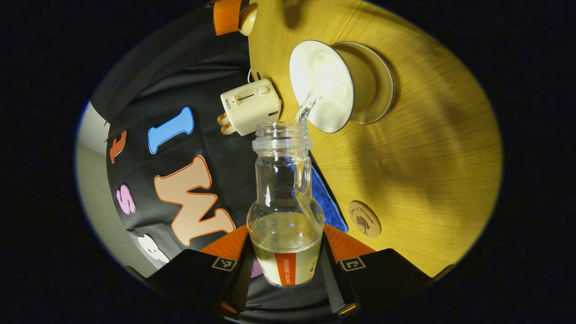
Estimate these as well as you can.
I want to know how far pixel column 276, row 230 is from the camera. ~0.084 m
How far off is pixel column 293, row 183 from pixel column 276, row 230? ~0.037 m
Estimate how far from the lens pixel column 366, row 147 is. ~0.159 m
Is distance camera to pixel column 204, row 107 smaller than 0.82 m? yep
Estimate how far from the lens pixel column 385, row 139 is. ~0.123 m
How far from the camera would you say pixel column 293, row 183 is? ~0.089 m
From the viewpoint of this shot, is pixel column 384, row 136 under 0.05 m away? nope
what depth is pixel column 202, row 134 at ~0.485 m
